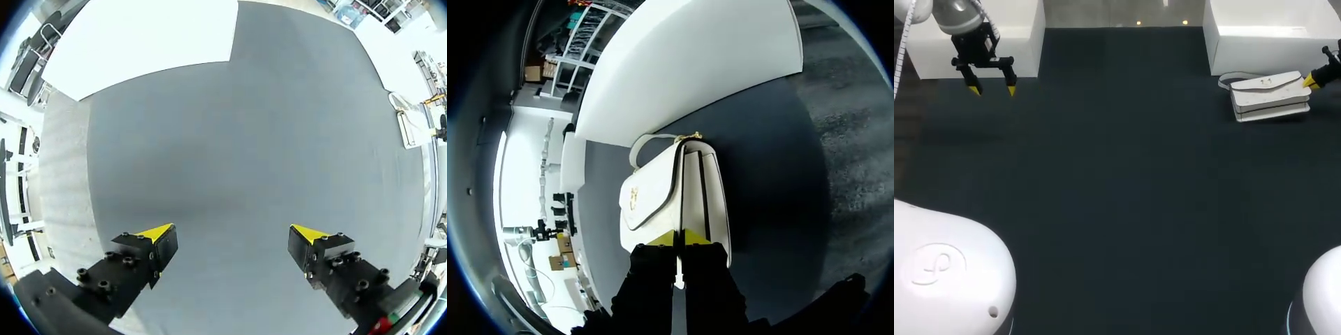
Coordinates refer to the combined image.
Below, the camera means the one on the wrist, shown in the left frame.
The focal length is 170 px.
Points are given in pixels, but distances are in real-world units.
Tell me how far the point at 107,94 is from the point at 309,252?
16.77 inches

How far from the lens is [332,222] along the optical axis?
10.79 inches

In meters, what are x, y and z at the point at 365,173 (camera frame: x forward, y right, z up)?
(0.289, 0.343, -0.012)

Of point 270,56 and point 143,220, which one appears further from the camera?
point 270,56

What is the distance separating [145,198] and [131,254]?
21.2 centimetres

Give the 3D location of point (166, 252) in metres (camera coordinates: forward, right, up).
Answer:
(0.099, -0.040, -0.059)

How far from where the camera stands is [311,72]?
0.30 metres

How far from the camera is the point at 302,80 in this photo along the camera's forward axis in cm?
29.9

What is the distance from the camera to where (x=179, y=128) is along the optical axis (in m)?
0.28

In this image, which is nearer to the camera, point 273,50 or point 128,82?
point 128,82

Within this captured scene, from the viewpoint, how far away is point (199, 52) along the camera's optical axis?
0.769 feet

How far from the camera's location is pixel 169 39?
0.617ft

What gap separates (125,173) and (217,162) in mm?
170

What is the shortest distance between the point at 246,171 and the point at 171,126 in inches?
5.99

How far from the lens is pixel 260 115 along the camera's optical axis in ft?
0.93

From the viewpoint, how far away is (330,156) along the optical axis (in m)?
0.29

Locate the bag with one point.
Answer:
(410,125)

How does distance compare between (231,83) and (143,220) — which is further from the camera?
(231,83)
